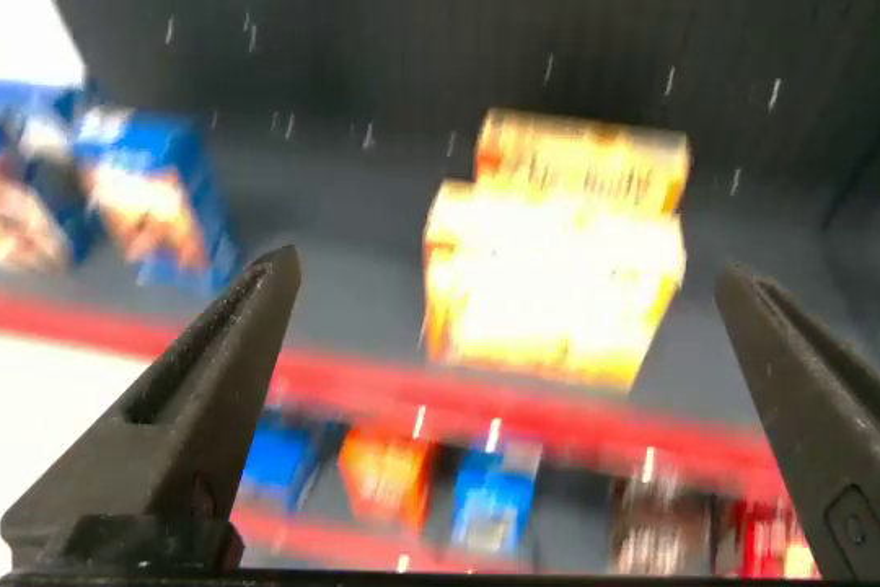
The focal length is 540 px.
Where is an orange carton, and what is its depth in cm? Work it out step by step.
Position in the image: (564, 157)
Edges: (477, 146), (687, 176)
Size in pixels = √((687 − 477)² + (176 − 146)²) = 212 px
Physical size ≈ 17.4 cm
Depth = focal length × physical size / size in pixels = 540 × 17.4 / 212 = 44.3 cm
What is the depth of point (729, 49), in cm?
49.6
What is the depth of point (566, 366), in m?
0.44
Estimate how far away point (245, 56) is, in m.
0.59
